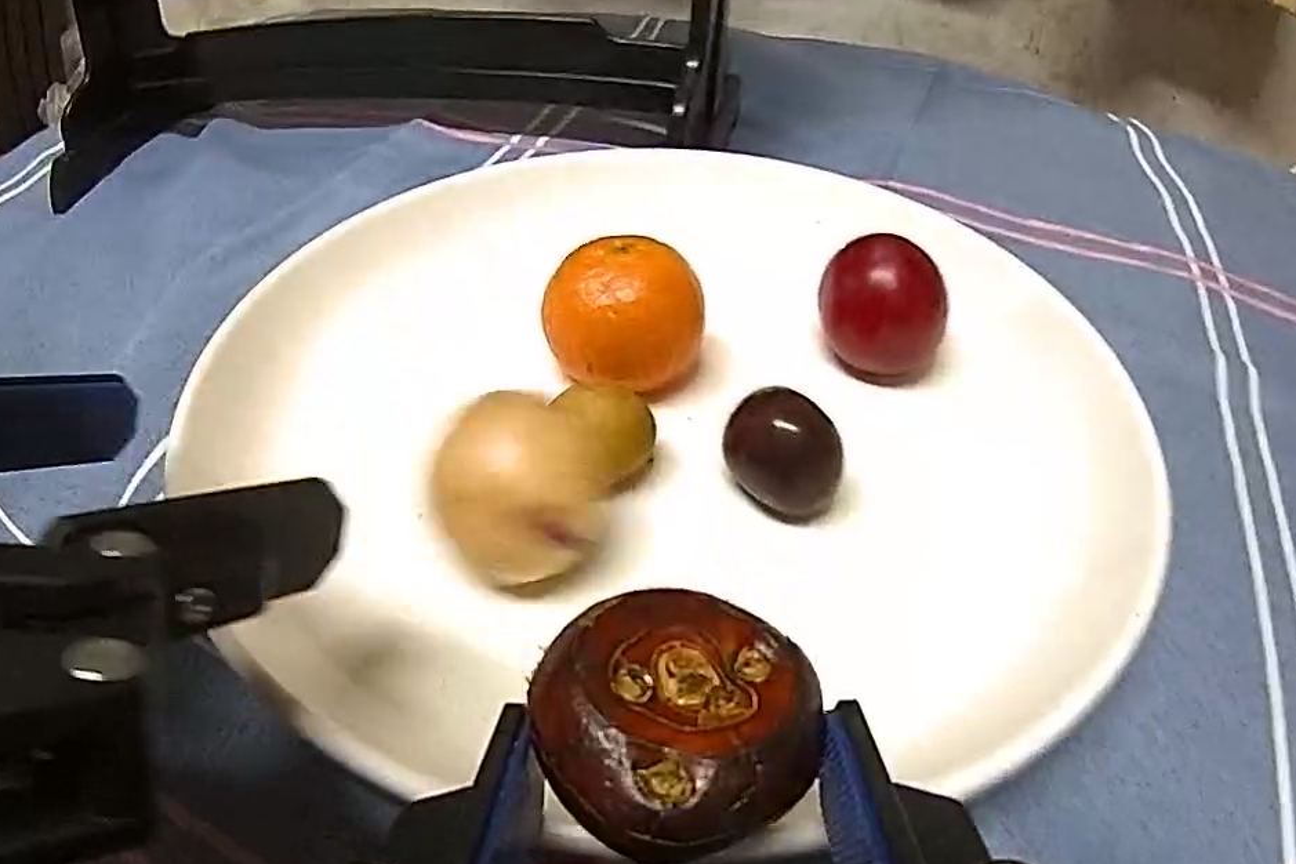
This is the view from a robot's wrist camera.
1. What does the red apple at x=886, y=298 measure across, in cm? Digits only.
3.7
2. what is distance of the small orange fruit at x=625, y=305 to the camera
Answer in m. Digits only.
0.214
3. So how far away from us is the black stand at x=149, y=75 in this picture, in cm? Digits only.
36.7
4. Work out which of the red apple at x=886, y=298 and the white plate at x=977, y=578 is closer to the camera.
white plate
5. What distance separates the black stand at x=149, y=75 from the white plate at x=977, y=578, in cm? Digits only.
49.2
